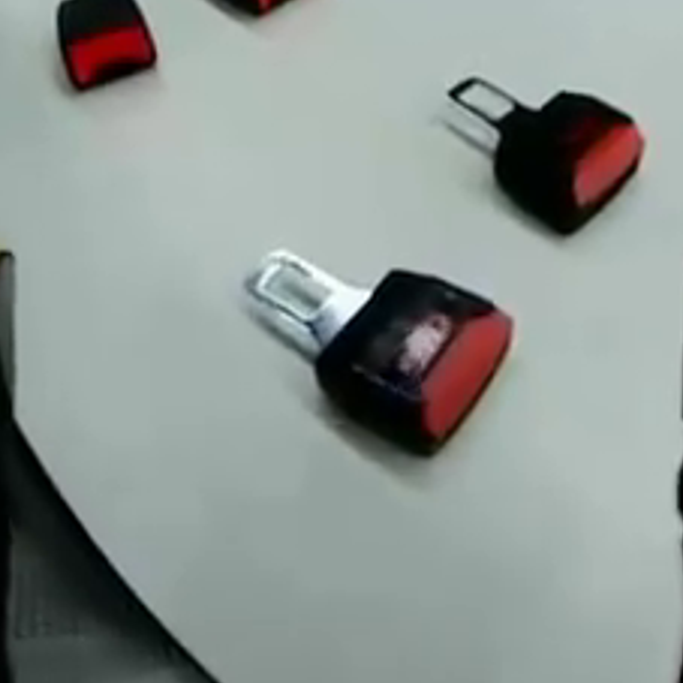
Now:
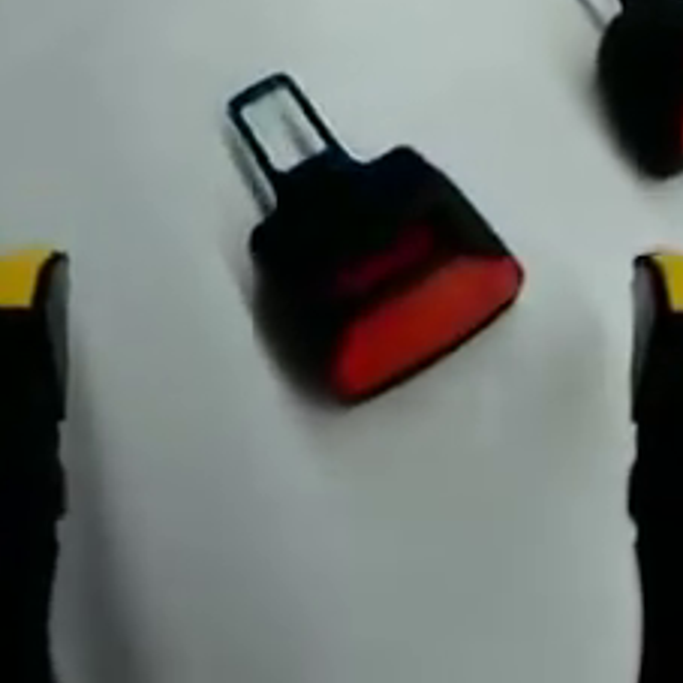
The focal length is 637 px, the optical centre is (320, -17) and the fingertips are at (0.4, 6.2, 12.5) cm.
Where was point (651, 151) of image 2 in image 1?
[556, 218]
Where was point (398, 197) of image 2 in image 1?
[406, 300]
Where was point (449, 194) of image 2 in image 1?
[442, 286]
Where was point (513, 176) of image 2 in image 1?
[467, 269]
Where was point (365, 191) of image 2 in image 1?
[379, 306]
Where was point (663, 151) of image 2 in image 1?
[565, 215]
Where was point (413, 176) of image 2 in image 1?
[410, 284]
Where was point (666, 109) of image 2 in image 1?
[557, 186]
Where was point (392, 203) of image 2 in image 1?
[404, 305]
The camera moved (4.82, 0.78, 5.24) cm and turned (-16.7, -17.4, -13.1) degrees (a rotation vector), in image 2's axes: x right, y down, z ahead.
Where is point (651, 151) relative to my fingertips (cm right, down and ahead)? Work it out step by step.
Match in image 1: (556, 218)
Lens distortion: too large to triangulate
Depth ≈ 14.9 cm
Right of the camera ≈ 8.8 cm
Down from the camera ≈ 4.5 cm
Offset = (right, down, depth) − fingertips = (8.8, 4.5, 14.9) − (0.4, 6.2, 12.5) = (8.4, -1.7, 2.4) cm
Between the fingers? no
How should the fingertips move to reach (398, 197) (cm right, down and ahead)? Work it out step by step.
Match in image 1: (406, 300)
Lens distortion: noticeable, but triangulation still works here
With the camera's turn undone = (406, 300) rotated by (16.7, 17.4, 13.1) degrees = (543, 139)
Disparity in x = 543 − 398 = 145 px
Pixels from centre = 543 − 320 = 223 px
Depth = (focal length × move right − pixels from centre × move ahead) ÷ disparity = (637 × 4.82 − 223 × 5.24) ÷ 145 = (3070.34 − 1168.52) ÷ 145 = 1901.82 ÷ 145 = 13.1 cm
Right of the camera ≈ 1.7 cm
Down from the camera ≈ 4.6 cm
Offset = (right, down, depth) − fingertips = (1.7, 4.6, 13.1) − (0.4, 6.2, 12.5) = (1.3, -1.6, 0.6) cm
Between the fingers? maybe
